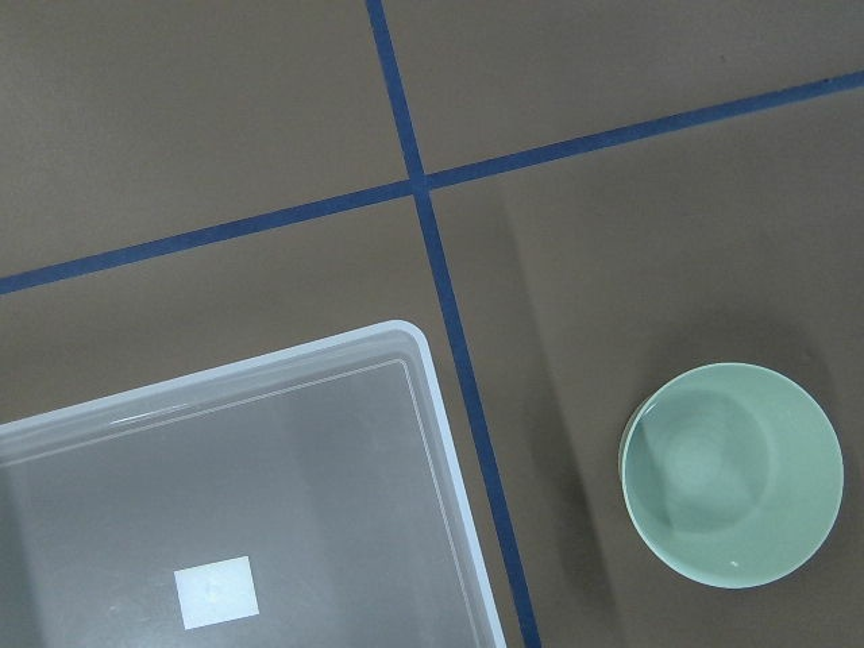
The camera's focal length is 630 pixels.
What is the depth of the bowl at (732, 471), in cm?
34.4
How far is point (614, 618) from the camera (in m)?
0.372
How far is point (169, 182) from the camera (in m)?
0.383
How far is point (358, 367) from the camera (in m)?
0.377
